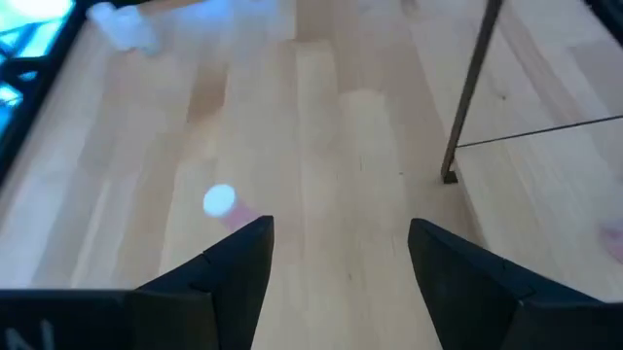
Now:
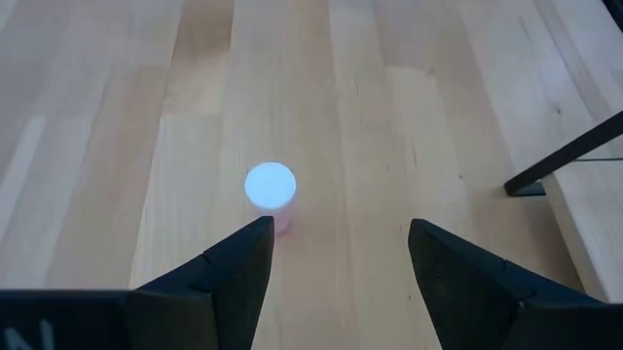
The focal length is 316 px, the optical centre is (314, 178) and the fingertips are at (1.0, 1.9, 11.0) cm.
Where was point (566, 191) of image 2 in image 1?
[464, 174]
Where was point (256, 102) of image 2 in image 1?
[240, 143]
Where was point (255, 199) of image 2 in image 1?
[211, 212]
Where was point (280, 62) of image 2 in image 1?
[259, 108]
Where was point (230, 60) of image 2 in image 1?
[224, 115]
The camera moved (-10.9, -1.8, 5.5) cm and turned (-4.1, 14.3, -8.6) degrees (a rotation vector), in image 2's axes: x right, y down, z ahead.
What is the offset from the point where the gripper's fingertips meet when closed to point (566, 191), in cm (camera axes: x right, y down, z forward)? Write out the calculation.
In image 1: (464, 174)
Lens distortion: small
Corrected for the turn = (464, 174) rotated by (4.1, -14.3, 8.6) degrees = (377, 168)
Shift in x = 377 − 566 = -189 px
Pixels from centre = 377 − 314 = 63 px
Depth = (focal length × move right − pixels from centre × move ahead) / shift = (316 × (-10.9) − 63 × 5.5) / (-189) = (-3444.4 − 346.5) / (-189) = -3790.9 / (-189) = 20.1 cm
Right of the camera ≈ 16.2 cm
Down from the camera ≈ 0.8 cm
Offset = (right, down, depth) − fingertips = (16.2, 0.8, 20.1) − (1.0, 1.9, 11.0) = (15.2, -1.1, 9.1) cm
Would closing now pinch that exact spot? no
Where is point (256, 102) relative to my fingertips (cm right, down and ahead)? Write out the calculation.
In image 1: (240, 143)
Lens distortion: small
Corrected for the turn = (240, 143) rotated by (4.1, -14.3, 8.6) degrees = (157, 97)
Shift in x = 157 − 256 = -99 px
Pixels from centre = 157 − 314 = -157 px
Depth = (focal length × move right − pixels from centre × move ahead) / shift = (316 × (-10.9) − (-157) × 5.5) / (-99) = (-3444.4 − (-863.5)) / (-99) = -2580.9 / (-99) = 26.1 cm
Right of the camera = (x − centre x) × depth / focal length = (256 − 314) × 26.1 / 316 = -4.8 cm
Down from the camera = (y − centre y) × depth / focal length = (102 − 178) × 26.1 / 316 = -6.3 cm
Offset = (right, down, depth) − fingertips = (-4.8, -6.3, 26.1) − (1.0, 1.9, 11.0) = (-5.8, -8.2, 15.1) cm
Would closing now pinch that exact spot? no
